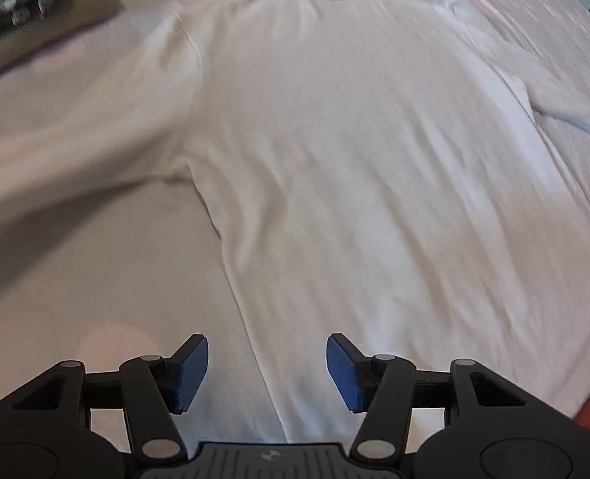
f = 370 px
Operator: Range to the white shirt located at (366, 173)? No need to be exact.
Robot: 29 cm.
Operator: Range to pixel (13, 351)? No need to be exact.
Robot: 20 cm.
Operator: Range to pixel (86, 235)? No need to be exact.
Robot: 24 cm.
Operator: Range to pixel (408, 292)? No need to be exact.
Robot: 27 cm.
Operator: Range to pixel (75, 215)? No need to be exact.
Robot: 24 cm.
